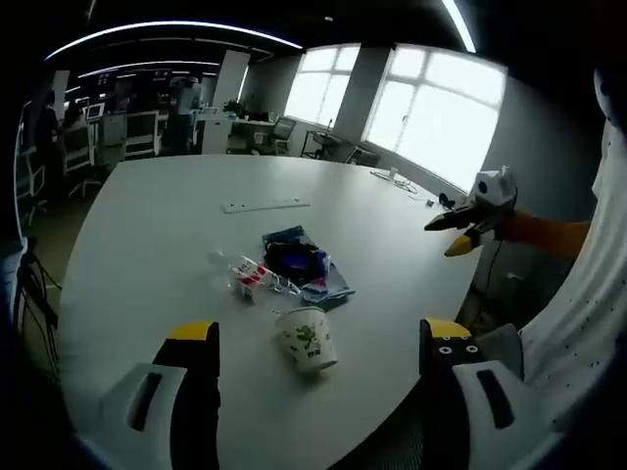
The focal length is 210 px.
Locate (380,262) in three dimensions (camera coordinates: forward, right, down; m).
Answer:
(0.528, 0.162, 0.081)

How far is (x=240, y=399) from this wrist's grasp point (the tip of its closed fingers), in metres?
0.189

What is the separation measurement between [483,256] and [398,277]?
6.857ft

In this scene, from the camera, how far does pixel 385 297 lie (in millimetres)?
417

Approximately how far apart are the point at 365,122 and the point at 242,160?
7.989ft

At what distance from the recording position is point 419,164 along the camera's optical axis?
2.327 m

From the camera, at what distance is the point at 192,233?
40.5 cm

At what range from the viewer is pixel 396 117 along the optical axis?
7.908ft

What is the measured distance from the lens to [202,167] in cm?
74.2

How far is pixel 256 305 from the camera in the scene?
314mm

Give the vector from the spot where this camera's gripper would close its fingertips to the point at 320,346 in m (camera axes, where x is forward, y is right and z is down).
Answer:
(0.105, 0.004, 0.091)

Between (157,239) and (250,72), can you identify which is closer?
(157,239)

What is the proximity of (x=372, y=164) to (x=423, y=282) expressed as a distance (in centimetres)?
248.9

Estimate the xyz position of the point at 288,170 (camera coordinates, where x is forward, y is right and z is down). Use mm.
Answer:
(979, -153, -303)

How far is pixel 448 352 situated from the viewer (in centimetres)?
6.7

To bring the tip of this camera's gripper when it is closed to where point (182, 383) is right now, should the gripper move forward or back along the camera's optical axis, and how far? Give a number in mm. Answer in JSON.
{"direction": "back", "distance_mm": 77}

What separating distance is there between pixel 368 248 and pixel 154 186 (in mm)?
727

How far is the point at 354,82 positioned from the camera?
8.790 feet

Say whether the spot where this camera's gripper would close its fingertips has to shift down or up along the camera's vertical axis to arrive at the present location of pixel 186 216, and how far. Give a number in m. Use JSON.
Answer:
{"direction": "up", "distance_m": 0.090}

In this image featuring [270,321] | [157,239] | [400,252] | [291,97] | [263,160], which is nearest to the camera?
[270,321]

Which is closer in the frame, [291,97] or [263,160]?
[263,160]

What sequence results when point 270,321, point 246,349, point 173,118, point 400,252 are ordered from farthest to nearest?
point 173,118, point 400,252, point 270,321, point 246,349

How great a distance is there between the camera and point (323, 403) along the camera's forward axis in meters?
0.202

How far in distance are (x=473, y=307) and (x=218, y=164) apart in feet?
8.019

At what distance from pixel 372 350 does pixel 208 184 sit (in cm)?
68.5

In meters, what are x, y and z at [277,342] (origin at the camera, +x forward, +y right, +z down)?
(0.269, -0.062, 0.162)

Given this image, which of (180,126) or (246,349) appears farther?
(180,126)
